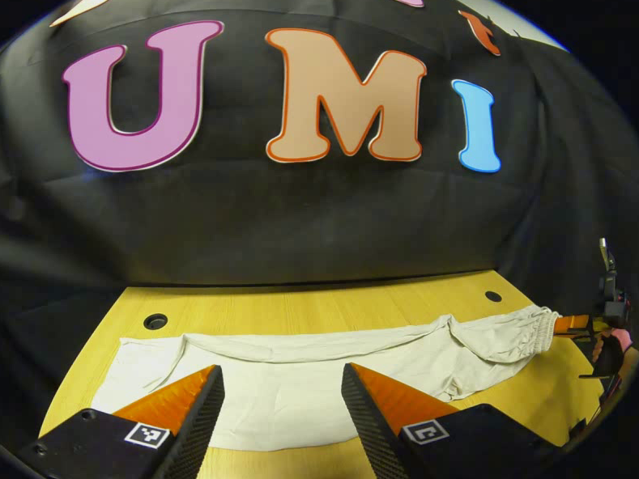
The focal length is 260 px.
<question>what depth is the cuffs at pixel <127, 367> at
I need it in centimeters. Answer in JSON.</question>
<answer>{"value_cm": 29.2}</answer>
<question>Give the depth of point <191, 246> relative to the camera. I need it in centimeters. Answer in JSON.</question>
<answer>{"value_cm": 46.2}</answer>
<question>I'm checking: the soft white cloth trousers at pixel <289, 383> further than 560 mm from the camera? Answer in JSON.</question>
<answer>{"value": false}</answer>
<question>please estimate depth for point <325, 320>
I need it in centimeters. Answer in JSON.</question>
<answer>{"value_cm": 48.5}</answer>
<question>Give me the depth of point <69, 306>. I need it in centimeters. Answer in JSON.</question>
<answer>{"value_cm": 40.0}</answer>
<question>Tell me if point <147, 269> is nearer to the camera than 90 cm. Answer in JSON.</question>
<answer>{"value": true}</answer>
